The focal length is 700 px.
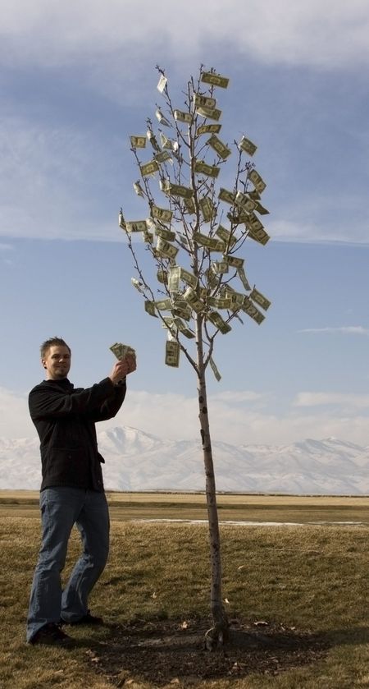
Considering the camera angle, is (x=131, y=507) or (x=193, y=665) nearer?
(x=193, y=665)

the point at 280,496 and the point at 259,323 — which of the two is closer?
the point at 259,323

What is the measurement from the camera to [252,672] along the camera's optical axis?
7.74 metres

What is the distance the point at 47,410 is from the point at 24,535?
6.38m

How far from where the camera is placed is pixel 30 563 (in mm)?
12125

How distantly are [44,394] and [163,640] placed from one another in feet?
11.3

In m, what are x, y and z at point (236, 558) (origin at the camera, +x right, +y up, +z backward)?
(0.92, -3.76, -12.35)

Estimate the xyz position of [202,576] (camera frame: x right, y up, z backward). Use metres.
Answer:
(0.29, -3.80, -11.52)

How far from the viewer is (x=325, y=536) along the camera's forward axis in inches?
546

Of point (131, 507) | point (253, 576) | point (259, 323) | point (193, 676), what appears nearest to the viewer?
point (193, 676)

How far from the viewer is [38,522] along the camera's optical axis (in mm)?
16266

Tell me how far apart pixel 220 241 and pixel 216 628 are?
16.0 ft

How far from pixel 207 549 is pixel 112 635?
160 inches

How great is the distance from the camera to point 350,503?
133ft

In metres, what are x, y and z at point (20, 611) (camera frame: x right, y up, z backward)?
(-2.35, -3.81, -10.02)

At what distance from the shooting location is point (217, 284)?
9.36 metres

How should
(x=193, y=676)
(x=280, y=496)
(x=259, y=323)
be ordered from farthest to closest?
(x=280, y=496), (x=259, y=323), (x=193, y=676)

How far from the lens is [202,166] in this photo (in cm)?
945

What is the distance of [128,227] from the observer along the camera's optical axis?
9.63m

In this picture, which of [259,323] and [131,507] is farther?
[131,507]

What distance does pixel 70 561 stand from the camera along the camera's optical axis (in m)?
12.4

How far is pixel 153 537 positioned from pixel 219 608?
17.1 feet

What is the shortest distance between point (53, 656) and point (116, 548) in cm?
482
